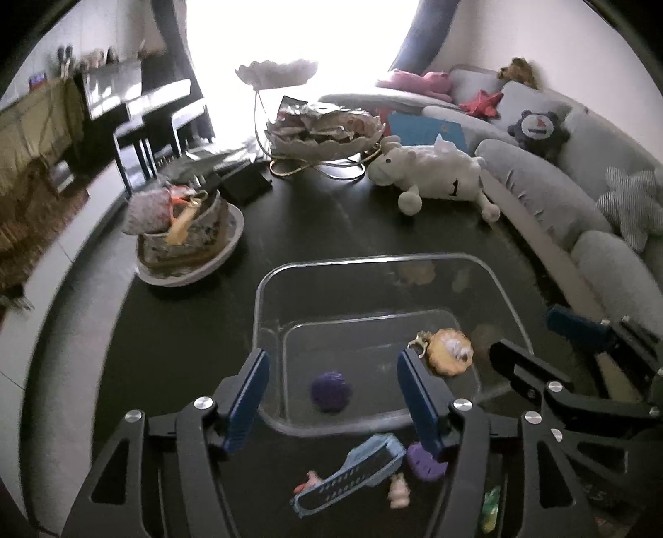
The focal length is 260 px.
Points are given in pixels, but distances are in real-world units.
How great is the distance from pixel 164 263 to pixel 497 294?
44.3 cm

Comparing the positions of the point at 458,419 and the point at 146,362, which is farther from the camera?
the point at 146,362

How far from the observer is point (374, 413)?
234 millimetres

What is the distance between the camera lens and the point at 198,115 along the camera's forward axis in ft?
5.889

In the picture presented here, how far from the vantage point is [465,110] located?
4.674 ft

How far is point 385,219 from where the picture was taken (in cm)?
43.9

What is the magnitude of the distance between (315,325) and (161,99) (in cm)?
201.8

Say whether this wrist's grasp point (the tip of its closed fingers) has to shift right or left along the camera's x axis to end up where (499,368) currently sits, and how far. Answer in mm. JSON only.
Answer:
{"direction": "right", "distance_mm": 90}

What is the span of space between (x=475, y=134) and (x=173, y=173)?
132.8 centimetres

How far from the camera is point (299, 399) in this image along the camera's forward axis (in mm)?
243

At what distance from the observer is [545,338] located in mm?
279

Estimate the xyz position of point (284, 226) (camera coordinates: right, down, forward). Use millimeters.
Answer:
(-81, -105, 424)

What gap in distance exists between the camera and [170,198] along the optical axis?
0.336 metres

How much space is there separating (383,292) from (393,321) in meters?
0.049

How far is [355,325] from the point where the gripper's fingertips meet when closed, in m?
0.174

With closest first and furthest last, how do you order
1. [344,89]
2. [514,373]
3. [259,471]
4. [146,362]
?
[514,373], [259,471], [146,362], [344,89]

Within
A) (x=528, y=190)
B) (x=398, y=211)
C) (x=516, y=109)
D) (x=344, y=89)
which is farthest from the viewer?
(x=344, y=89)

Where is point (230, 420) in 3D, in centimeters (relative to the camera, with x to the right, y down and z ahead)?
(-3.3, 4.3, 7.0)

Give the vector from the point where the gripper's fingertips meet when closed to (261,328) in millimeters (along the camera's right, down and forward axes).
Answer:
(-55, -2, 63)

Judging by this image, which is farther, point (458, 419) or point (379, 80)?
point (379, 80)

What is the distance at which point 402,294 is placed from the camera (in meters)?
0.286

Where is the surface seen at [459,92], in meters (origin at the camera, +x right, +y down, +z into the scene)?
(1.117, -1.711, 1.537)

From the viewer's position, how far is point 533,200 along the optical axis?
705 millimetres

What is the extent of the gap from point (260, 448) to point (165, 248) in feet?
0.994

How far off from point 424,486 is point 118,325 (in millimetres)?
453

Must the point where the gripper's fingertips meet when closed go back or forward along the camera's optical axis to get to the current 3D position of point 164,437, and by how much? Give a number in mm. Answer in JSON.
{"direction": "back", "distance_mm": 71}

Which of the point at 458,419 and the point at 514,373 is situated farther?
the point at 514,373
